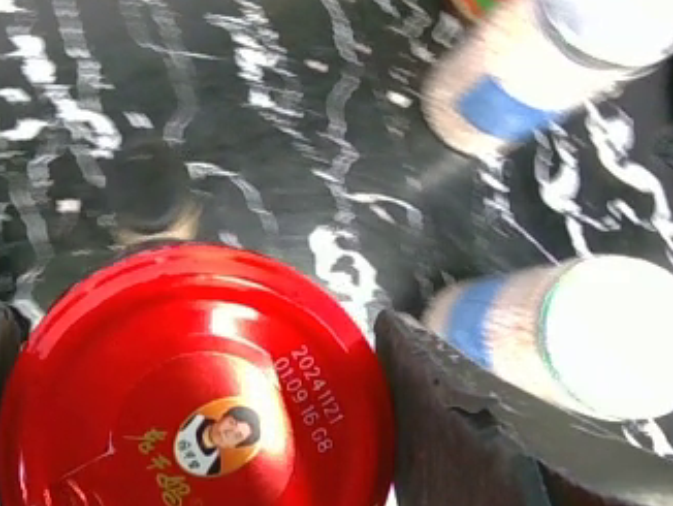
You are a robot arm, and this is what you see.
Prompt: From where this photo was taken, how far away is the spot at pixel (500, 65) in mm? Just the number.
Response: 355

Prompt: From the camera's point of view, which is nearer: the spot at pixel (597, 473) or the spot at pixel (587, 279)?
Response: spot at pixel (597, 473)

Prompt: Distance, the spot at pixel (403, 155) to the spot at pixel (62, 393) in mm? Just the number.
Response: 346

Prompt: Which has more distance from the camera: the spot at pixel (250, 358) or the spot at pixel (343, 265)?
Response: spot at pixel (343, 265)

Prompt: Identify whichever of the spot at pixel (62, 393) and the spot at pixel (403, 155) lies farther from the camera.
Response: spot at pixel (403, 155)

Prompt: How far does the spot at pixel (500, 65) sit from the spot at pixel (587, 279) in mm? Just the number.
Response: 107

